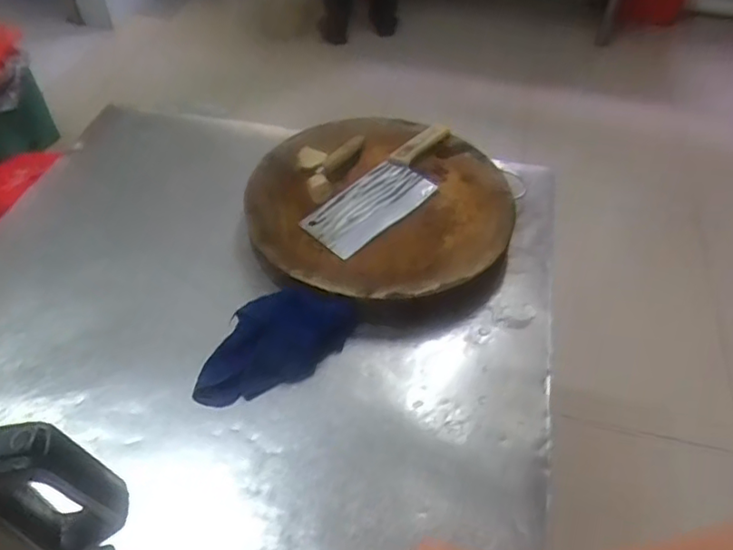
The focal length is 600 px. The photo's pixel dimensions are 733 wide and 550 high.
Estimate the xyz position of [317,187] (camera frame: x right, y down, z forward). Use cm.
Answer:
(-7.1, -12.6, 86.6)

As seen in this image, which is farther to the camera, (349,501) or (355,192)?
(355,192)

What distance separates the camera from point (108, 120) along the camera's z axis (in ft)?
3.966

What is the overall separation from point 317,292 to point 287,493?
24.6 cm

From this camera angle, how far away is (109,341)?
73.6cm

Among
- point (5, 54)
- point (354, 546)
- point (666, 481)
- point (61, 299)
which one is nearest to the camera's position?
point (354, 546)

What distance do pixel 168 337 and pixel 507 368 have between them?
1.411 ft

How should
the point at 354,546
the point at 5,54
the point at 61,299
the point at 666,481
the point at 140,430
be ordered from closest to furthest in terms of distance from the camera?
the point at 354,546 → the point at 140,430 → the point at 61,299 → the point at 666,481 → the point at 5,54

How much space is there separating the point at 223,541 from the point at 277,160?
52.5 cm

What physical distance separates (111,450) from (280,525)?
219 mm

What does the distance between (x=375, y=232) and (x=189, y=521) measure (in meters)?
0.446

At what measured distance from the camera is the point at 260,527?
61.7 centimetres

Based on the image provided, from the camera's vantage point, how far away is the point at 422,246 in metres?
0.833

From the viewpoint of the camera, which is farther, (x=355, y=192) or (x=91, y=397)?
(x=355, y=192)

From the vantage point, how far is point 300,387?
719mm

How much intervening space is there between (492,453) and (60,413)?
0.505 meters

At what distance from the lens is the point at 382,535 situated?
1.987ft

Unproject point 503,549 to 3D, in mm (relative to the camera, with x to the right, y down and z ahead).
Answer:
(139, 280, 612)

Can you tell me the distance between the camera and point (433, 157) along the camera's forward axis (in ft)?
3.140

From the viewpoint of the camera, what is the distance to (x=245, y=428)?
0.671 meters

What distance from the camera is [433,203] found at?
88.2cm

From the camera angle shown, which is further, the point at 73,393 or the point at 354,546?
the point at 73,393

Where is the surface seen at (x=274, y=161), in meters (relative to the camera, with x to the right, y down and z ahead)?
(-0.137, -0.170, 0.896)
